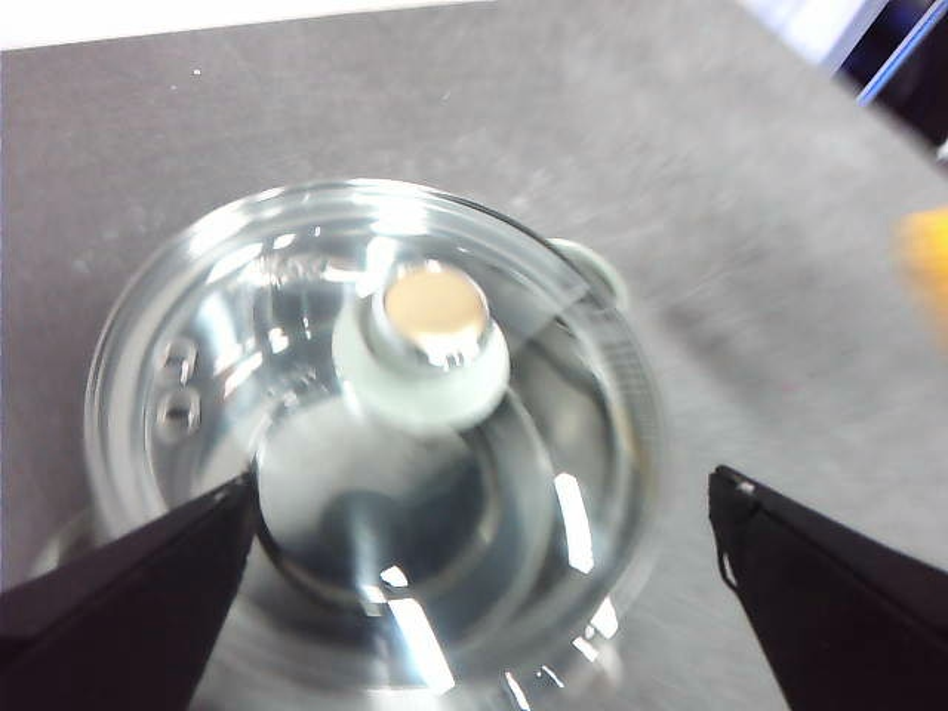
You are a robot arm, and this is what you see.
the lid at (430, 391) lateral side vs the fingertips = left
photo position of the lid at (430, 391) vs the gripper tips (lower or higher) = higher
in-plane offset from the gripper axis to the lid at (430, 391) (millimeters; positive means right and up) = (-21, -30)
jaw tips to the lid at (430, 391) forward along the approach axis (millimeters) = 119
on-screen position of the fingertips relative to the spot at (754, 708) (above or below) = above
